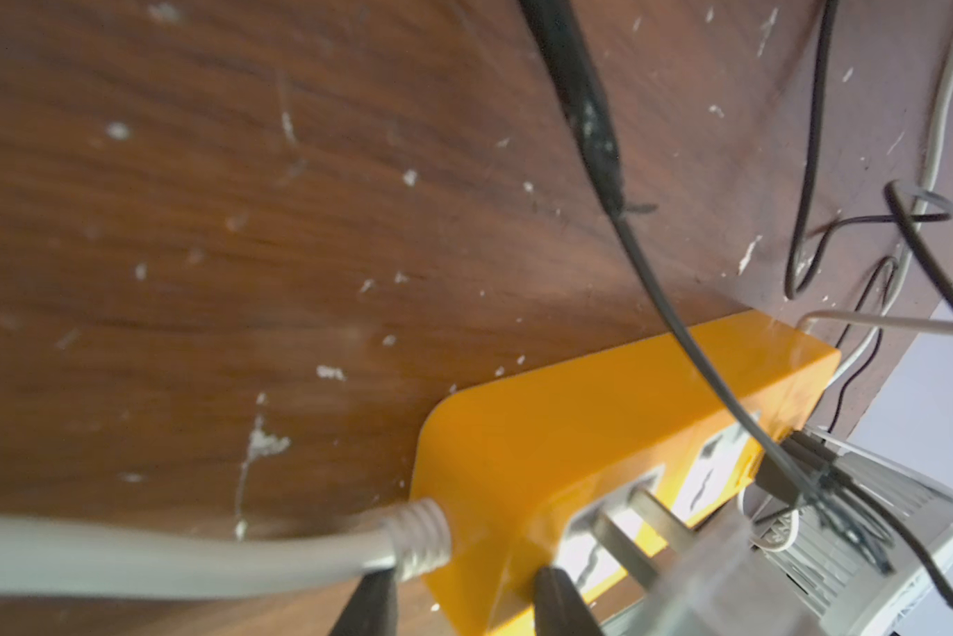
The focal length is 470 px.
Prompt: What left/right and up/down correction puts the power strip at pixel <551, 437> dead ahead of the jaws (cm)?
Response: 1.9 to the right, then 1.9 up

Prompt: Approach-axis distance from fingertips to the power strip at pixel <551, 437>, please. Give it in cm.
Response: 1.2

